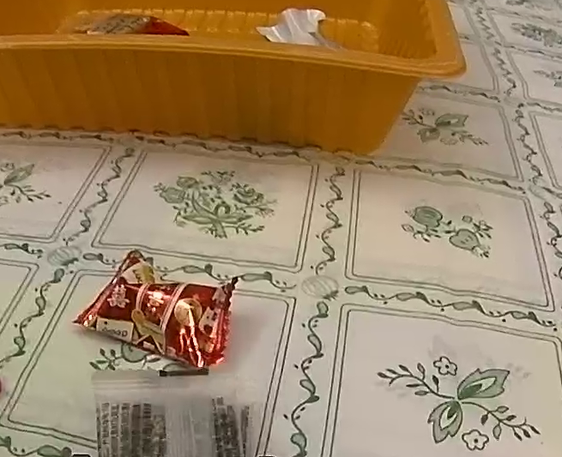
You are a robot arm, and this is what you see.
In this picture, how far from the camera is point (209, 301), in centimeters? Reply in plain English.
20.7 cm from the camera.
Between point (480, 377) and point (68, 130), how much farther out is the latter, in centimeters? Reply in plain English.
Point (68, 130) is 11.3 cm farther back.
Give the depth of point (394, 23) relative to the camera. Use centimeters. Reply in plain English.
Roughly 37.5 cm from the viewpoint.
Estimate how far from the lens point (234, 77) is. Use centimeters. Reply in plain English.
27.1 cm.
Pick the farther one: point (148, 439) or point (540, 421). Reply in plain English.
Point (540, 421), it's more distant.
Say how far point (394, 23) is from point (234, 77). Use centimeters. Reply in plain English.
About 15.0 cm.
